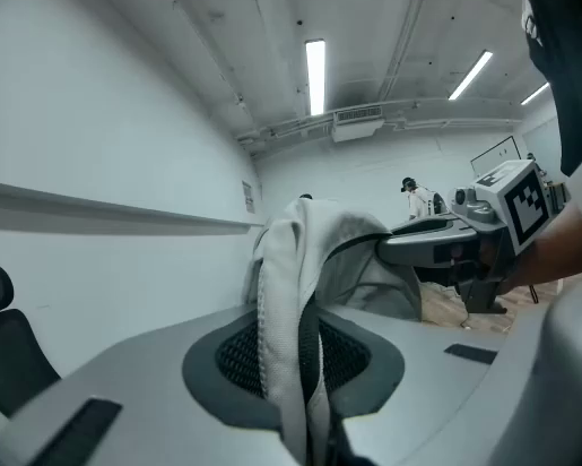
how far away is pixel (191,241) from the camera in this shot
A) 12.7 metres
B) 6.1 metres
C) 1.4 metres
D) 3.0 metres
C
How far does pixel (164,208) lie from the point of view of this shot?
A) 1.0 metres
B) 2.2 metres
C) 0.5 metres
A
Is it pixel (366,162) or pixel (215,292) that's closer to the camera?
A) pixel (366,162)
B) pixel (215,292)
B
